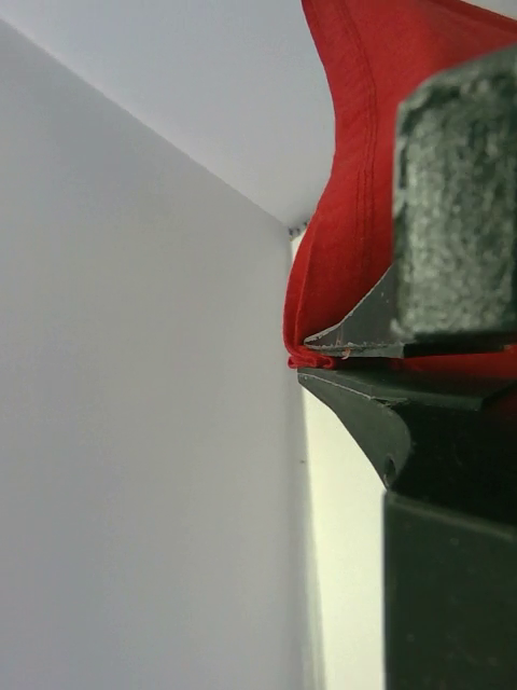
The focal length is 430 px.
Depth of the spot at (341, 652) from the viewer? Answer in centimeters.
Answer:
61.7 cm.
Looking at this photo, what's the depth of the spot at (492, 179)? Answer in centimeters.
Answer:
2.9 cm.
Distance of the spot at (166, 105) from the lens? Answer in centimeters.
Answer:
89.9 cm.
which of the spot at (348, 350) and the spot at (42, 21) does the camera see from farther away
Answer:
The spot at (42, 21).
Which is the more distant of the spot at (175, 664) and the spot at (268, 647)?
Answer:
The spot at (268, 647).
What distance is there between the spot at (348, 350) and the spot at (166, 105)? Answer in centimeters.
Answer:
98.0 cm.
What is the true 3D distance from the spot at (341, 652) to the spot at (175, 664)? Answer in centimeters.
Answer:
24.4 cm.
